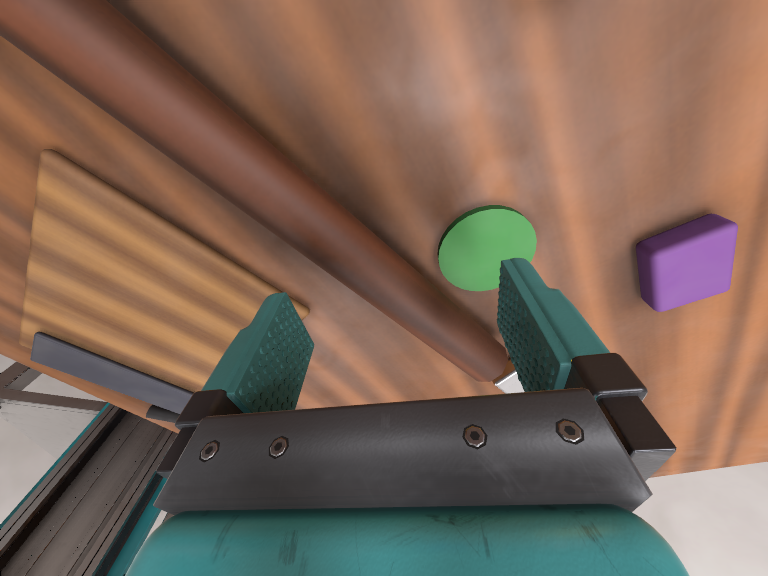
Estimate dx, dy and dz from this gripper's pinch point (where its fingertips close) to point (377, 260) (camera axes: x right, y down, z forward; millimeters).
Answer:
(-9, -25, 22)

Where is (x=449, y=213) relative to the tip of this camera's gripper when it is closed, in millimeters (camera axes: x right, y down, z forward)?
(34, -54, 34)

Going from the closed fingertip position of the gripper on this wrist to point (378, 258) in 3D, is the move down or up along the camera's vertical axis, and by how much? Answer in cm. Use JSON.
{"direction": "up", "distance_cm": 2.6}

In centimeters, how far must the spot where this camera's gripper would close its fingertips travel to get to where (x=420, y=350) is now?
12.4

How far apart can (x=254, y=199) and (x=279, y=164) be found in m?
0.020

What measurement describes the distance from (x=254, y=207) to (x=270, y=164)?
2.1 cm

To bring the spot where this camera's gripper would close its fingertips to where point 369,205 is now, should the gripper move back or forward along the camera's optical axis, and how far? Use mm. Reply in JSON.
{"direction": "forward", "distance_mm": 33}

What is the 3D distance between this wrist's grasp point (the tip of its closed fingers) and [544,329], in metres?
0.065

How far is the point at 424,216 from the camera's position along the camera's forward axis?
6.56 inches

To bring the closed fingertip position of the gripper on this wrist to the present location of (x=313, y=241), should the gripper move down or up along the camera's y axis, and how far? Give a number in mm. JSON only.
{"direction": "up", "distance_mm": 33}

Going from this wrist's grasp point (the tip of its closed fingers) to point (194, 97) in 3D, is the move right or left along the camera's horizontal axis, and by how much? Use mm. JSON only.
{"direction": "left", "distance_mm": 82}

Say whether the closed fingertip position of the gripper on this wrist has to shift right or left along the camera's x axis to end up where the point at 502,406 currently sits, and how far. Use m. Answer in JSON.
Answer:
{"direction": "right", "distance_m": 0.020}

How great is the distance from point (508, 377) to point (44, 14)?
31.1cm

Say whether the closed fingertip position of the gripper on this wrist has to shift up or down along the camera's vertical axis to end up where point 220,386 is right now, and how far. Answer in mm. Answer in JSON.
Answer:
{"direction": "down", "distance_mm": 22}

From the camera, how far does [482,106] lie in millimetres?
132

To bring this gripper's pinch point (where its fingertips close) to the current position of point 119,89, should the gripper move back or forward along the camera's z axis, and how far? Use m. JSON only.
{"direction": "back", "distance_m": 0.027}

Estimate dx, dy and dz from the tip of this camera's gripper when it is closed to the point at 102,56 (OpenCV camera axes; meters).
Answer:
(-0.106, -0.093, -0.032)

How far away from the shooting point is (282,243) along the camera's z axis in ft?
0.596

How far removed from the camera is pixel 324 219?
5.43 inches

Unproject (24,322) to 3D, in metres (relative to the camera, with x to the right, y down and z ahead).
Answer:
(-0.298, 0.029, 0.227)
